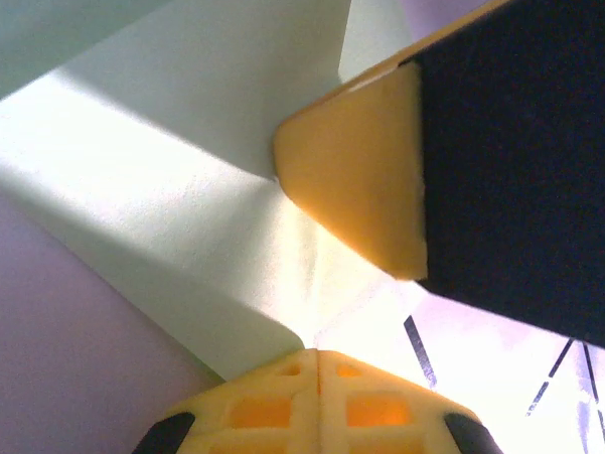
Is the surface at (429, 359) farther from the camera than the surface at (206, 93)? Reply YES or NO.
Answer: YES
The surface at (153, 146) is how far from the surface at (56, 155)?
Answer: 1.6 centimeters
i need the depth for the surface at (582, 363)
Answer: 19.5 centimeters
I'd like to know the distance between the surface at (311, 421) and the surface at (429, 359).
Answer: 7.2 centimeters
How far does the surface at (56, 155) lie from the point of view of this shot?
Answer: 6.4 centimeters
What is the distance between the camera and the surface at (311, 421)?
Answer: 6.2 centimeters
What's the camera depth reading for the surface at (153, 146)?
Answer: 7.3 centimeters
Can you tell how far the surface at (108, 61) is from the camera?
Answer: 6.8 centimeters
